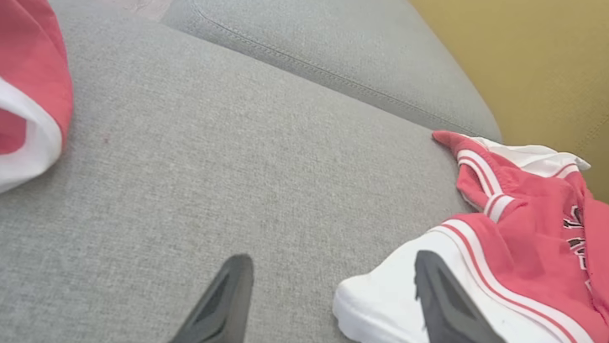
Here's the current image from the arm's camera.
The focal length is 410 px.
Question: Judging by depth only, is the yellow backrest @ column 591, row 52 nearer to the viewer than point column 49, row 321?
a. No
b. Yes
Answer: a

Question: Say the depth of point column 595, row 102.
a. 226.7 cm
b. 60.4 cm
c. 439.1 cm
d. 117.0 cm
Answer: b

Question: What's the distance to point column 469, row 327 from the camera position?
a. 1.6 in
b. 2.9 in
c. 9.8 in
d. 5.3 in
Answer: b

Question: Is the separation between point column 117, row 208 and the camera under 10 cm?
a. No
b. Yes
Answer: a

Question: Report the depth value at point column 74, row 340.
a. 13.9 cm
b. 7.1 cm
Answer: a

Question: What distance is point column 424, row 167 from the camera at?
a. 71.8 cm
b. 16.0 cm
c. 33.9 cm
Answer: c

